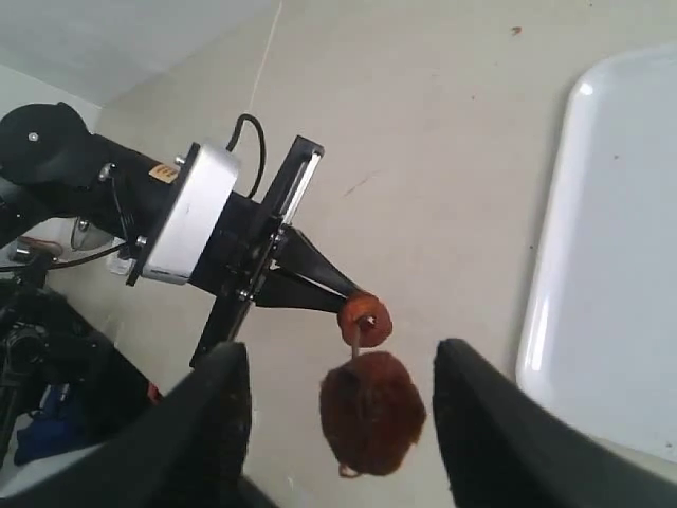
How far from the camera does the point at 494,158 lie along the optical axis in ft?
1.506

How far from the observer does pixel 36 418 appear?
122.9 cm

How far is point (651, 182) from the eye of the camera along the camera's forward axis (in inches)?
13.76

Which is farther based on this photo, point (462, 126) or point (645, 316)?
point (462, 126)

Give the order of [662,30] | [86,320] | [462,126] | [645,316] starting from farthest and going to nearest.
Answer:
[86,320] > [462,126] > [662,30] > [645,316]

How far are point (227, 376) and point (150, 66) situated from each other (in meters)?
1.513

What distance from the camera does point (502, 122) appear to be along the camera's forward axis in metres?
0.464

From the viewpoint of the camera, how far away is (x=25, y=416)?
130.9cm

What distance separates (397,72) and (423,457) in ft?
1.354

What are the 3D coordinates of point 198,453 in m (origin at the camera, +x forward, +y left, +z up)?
(0.082, 0.022, -0.034)

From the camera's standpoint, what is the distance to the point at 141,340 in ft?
3.176

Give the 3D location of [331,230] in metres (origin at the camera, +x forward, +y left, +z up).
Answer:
(0.616, 0.006, 0.004)

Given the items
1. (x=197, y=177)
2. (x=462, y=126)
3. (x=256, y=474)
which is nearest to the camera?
(x=197, y=177)

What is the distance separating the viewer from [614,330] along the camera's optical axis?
339mm

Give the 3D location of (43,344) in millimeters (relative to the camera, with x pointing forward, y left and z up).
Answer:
(1094, 608, -231)

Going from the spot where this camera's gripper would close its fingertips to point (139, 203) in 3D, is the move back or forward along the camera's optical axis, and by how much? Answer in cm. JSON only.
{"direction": "forward", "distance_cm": 19.1}

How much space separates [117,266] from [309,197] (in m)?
0.726

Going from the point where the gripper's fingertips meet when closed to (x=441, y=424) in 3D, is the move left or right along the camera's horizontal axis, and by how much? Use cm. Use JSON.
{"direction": "right", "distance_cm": 2.1}

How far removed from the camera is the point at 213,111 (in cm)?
104.8

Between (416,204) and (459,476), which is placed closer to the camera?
(459,476)

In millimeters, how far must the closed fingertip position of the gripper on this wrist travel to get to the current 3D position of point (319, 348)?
450

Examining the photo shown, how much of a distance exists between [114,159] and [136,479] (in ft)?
0.949

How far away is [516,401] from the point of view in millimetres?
88

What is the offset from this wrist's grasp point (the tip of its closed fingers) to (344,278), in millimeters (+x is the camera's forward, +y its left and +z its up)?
(181, -3, 7)

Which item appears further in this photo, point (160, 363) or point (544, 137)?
point (160, 363)

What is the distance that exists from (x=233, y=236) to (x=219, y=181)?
53mm

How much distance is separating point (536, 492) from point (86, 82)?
198.9cm
